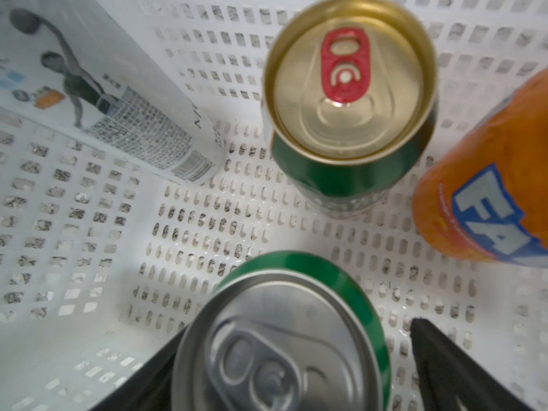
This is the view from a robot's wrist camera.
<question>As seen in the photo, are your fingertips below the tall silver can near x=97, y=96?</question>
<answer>yes</answer>
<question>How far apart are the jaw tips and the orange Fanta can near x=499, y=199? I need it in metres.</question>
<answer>0.087 m</answer>
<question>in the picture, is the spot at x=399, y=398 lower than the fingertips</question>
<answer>yes</answer>
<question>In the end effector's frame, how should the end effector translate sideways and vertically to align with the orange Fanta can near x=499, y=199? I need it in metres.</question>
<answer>right: 0.068 m, up: 0.054 m</answer>
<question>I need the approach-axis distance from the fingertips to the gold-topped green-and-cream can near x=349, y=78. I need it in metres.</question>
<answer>0.011 m</answer>
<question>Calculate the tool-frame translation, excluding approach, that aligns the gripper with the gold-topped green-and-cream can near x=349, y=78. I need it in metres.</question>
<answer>right: 0.013 m, up: 0.089 m</answer>
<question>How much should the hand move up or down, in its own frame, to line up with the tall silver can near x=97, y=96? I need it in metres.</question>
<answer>up: 0.083 m</answer>
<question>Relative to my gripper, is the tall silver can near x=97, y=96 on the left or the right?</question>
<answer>left</answer>
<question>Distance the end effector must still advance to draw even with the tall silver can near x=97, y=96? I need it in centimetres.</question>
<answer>3.5 cm</answer>
